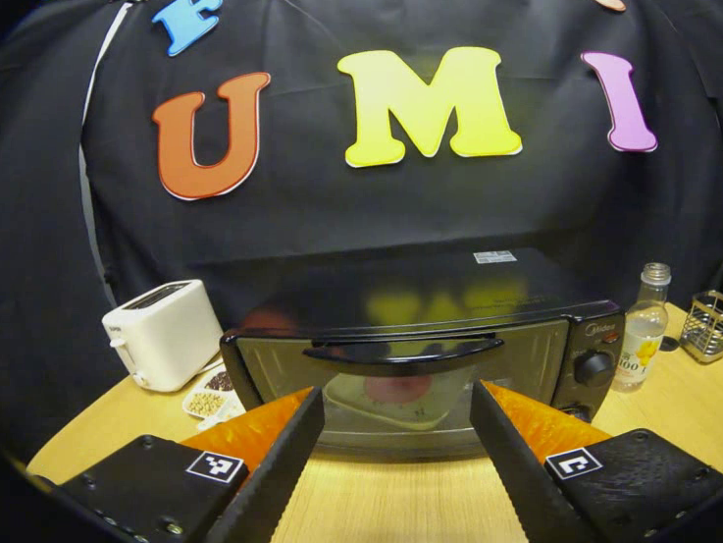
Checking the spot at (309, 72) against the spot at (649, 310), the one with less depth is the spot at (649, 310).
Checking the spot at (540, 478) against the spot at (328, 124), the one with less depth is the spot at (540, 478).
Checking the spot at (248, 448) against the spot at (420, 439), the one with less depth is the spot at (248, 448).
